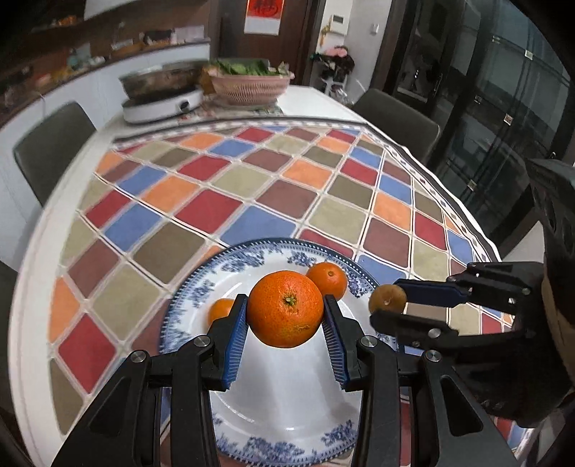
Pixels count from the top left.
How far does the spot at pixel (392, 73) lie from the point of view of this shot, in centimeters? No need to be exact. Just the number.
122
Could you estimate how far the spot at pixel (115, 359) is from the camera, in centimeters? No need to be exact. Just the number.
14
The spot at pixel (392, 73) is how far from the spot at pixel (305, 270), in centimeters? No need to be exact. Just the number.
192
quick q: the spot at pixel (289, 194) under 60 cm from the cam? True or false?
True
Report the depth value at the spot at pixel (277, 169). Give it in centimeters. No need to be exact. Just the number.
34
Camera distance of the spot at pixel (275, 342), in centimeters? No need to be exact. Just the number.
9
